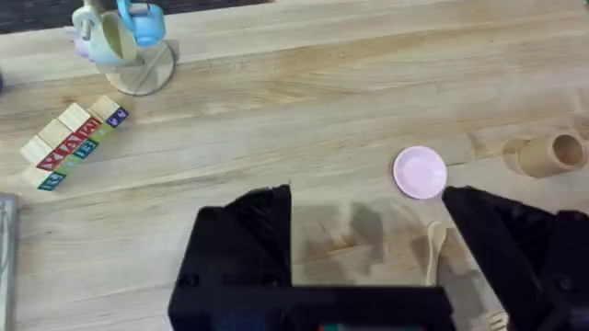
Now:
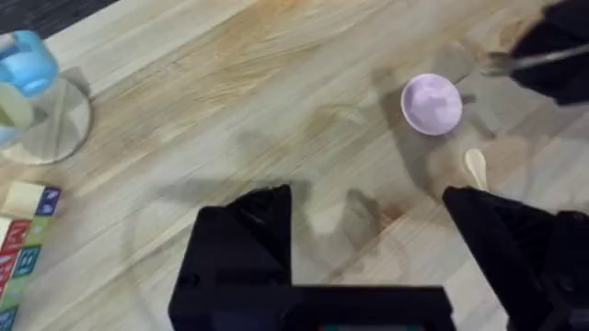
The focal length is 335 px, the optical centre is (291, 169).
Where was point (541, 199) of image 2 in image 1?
hidden
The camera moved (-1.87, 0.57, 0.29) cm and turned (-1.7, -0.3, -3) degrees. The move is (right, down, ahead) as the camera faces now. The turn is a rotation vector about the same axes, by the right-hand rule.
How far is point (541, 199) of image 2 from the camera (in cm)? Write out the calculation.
In image 1: hidden, so can't triangulate
Depth by eye ≈ 49.9 cm
